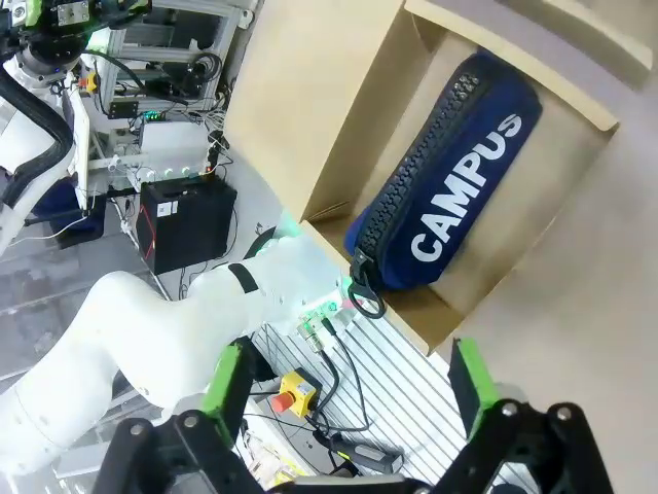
Q1. Is the point at (306, 190) less than 620 millimeters out from the lens? Reply YES or NO.
A1. YES

Q2. which is nearer, the point at (178, 465) or the point at (500, 113)
A2. point at (178, 465)

Q3. How far is the point at (366, 256) from me, looking through this camera? Use millimetres. Roughly is fine. Just the number.
A3. 282

Q4. Which is further off, the point at (372, 66) or the point at (267, 65)?
A4. point at (267, 65)

Q5. From the camera, how far is the point at (484, 18)? Use millimetres. Roughly is fine. Just the number.
A5. 273

Q6. Could you tell me how far apart the point at (484, 18) and the point at (306, 190) really are? Use millimetres. Roughly is fine. Just the number.
A6. 237

